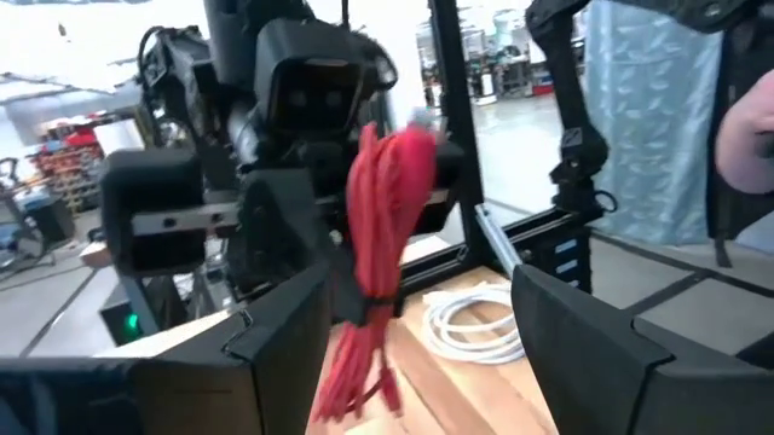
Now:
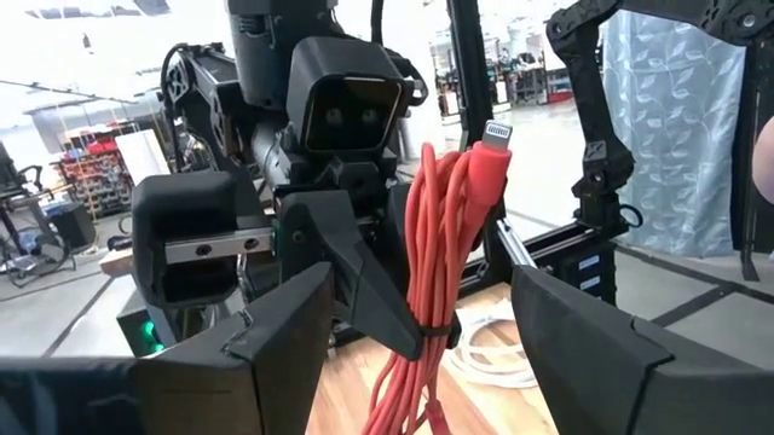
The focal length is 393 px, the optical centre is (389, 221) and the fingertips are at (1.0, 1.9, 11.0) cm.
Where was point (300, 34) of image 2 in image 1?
[268, 16]
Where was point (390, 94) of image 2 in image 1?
[353, 77]
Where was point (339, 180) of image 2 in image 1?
[303, 160]
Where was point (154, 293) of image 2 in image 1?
[122, 262]
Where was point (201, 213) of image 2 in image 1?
[167, 187]
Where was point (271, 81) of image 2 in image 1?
[244, 62]
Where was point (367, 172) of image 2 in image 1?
[329, 152]
